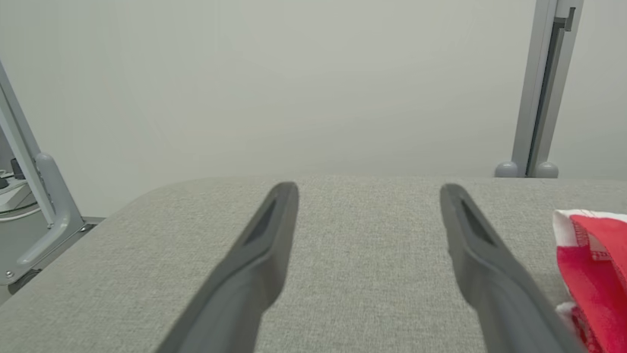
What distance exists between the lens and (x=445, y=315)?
0.226m

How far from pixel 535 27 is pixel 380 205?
1.373ft

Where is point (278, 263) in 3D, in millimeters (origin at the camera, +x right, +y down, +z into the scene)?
(-7, 19, 85)

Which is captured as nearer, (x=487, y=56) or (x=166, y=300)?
(x=166, y=300)

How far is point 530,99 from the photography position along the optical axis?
0.580 metres

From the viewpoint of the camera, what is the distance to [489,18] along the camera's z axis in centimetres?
53.5

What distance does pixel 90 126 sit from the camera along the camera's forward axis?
2.863 feet

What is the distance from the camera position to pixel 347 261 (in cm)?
28.9

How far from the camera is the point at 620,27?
1.587 ft

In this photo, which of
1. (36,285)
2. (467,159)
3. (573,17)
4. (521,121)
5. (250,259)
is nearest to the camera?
(250,259)

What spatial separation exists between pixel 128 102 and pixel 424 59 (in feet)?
1.948

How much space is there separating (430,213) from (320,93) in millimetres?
408

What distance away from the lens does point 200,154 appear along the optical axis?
2.726 ft

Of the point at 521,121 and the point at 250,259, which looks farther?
the point at 521,121

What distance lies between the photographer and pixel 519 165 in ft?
2.117

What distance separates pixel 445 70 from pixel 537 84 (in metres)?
0.158

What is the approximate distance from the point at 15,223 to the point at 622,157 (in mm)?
1521

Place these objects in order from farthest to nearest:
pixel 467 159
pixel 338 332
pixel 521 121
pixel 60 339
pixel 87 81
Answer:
1. pixel 87 81
2. pixel 467 159
3. pixel 521 121
4. pixel 60 339
5. pixel 338 332

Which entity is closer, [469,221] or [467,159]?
[469,221]

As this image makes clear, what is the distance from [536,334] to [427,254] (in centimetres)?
23.0

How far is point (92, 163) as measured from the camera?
0.931 metres

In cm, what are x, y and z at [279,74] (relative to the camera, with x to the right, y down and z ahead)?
(-6.0, -18.4, 68.6)

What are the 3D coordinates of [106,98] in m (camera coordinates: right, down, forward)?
(-0.413, -0.159, 0.821)
